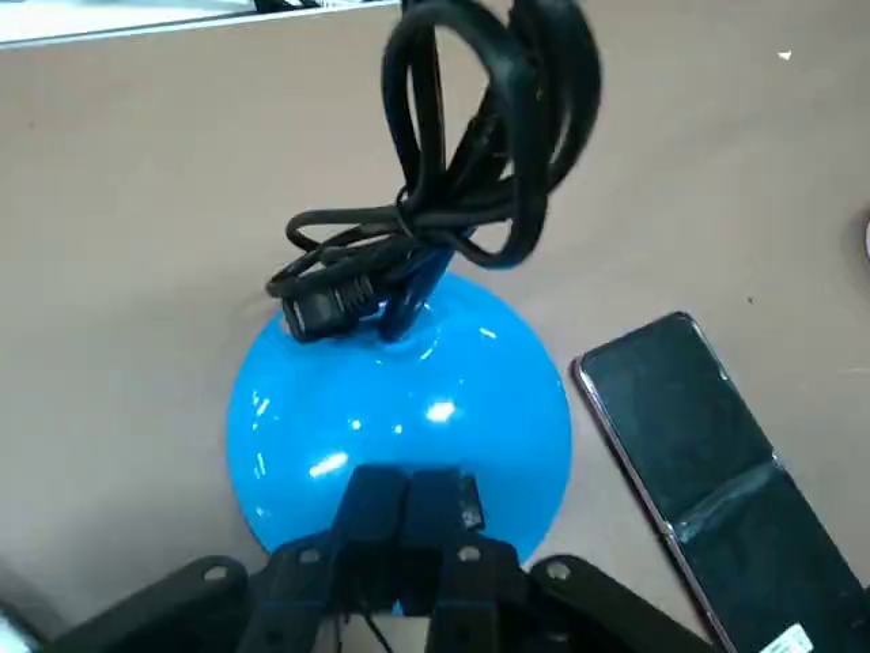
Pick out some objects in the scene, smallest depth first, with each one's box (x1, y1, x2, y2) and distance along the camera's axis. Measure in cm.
black coiled cable: [266, 0, 601, 341]; 6.6 cm
black smartphone: [572, 313, 870, 653]; 22.4 cm

